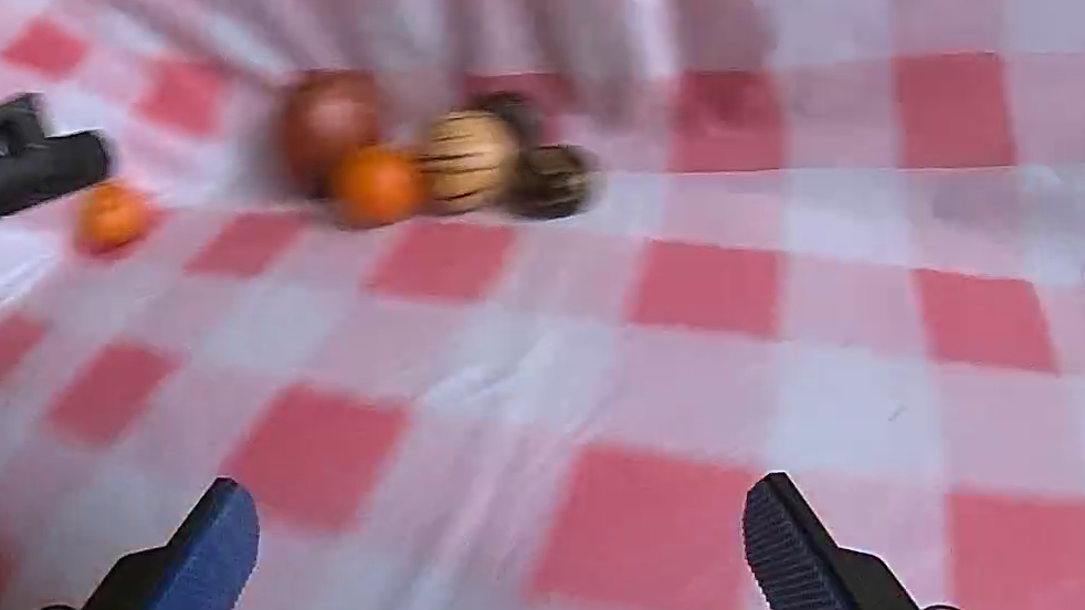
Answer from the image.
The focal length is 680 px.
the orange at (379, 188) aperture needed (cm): 4.2
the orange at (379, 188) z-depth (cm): 30.8
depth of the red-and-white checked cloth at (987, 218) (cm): 24.4
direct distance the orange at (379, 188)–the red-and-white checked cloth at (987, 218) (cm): 27.8
